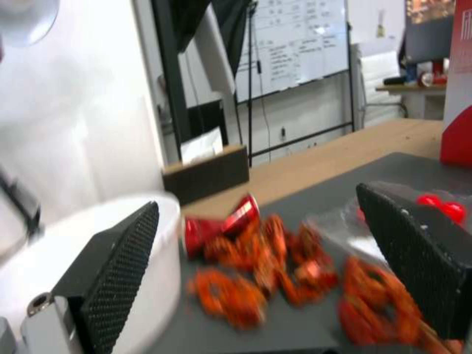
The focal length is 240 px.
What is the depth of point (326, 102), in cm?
306.5
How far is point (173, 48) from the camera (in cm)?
78.0
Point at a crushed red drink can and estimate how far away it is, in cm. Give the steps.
Position in the image: (200, 230)
Edge pixels: (182, 241), (256, 202)
Apparent size = sqrt((256 - 182)**2 + (241 - 202)**2) = 84 px
Real size ~ 13.2 cm
Depth = focal length * real size / apparent size = 240 * 13.2 / 84 = 37.7 cm
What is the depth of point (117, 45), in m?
0.603
